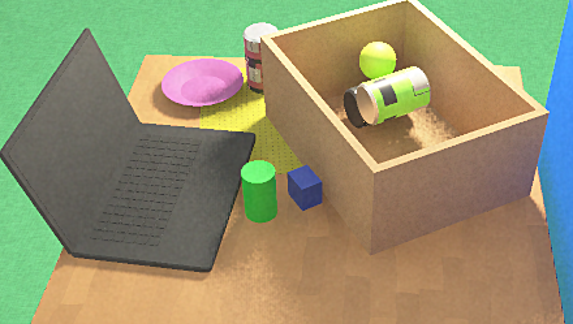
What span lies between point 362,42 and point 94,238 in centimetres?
60.1

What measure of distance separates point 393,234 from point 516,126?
24.2 cm

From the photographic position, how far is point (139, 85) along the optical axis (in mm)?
1591

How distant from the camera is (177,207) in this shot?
130.2 cm

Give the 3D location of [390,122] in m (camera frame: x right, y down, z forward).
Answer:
(0.189, -0.071, 1.464)

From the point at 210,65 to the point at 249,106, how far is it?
0.471ft

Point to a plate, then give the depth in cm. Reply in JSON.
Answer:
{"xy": [202, 82], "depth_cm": 158.1}

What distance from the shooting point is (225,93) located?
1.549 meters

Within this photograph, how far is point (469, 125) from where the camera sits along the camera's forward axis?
1.396 metres

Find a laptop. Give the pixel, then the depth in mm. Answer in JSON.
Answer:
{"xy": [123, 171], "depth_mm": 1376}

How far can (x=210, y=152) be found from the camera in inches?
55.30

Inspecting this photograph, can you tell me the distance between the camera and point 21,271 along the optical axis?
2470mm

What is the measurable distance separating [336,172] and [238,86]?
0.373 meters

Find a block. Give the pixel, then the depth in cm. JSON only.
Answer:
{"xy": [305, 188], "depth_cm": 127.4}

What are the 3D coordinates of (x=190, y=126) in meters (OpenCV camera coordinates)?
(-0.177, -0.065, 1.483)

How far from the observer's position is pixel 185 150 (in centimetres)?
141.1

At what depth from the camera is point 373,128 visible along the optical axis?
145.5cm

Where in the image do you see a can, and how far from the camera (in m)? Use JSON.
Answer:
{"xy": [393, 95], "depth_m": 1.341}
